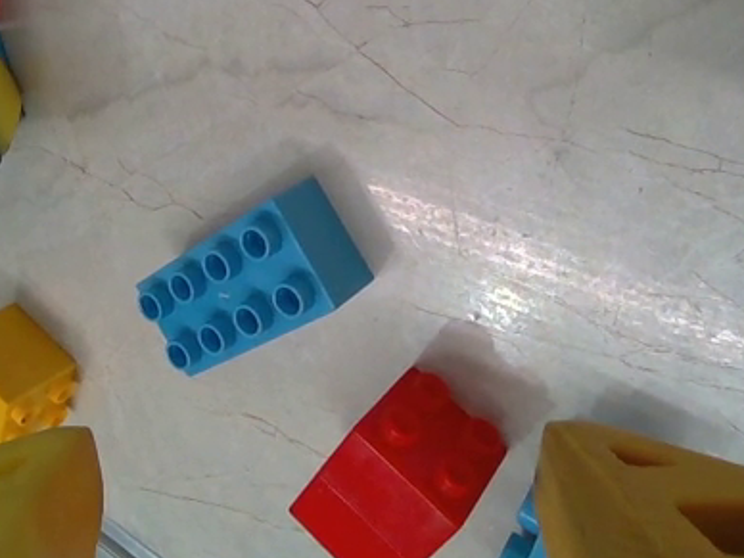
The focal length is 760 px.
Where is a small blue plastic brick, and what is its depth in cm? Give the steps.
Location: (284, 265)
Opposite edges: (220, 231), (281, 335)
Size in the image = √((281 − 220)² + (335 − 231)²) = 121 px
Real size ≈ 3.1 cm
Depth = focal length × real size / size in the image = 760 × 3.1 / 121 = 19.5 cm
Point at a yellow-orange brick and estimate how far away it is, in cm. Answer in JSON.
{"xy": [8, 380], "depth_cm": 27.0}
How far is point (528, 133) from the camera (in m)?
0.16
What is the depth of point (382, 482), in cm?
17.2
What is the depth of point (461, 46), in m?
0.17
